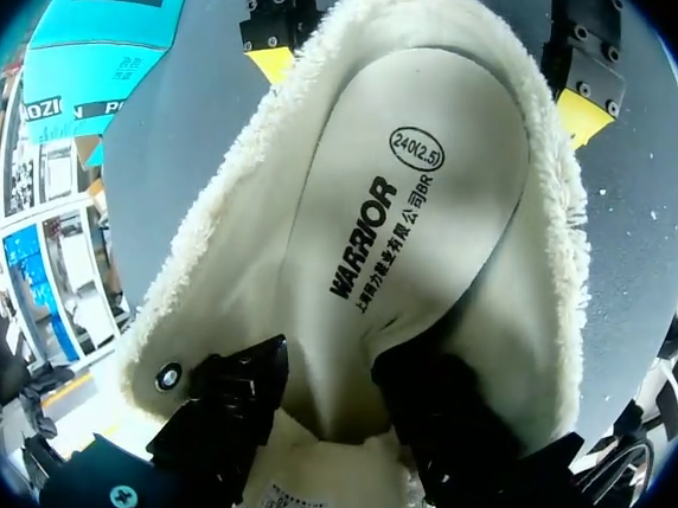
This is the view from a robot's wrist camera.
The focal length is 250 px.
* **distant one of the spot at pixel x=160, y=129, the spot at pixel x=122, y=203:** the spot at pixel x=122, y=203
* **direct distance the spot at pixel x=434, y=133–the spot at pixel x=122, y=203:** 36.0 cm
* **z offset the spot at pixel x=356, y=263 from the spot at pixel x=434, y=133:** 2.1 cm
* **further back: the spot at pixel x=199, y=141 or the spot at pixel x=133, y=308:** the spot at pixel x=133, y=308
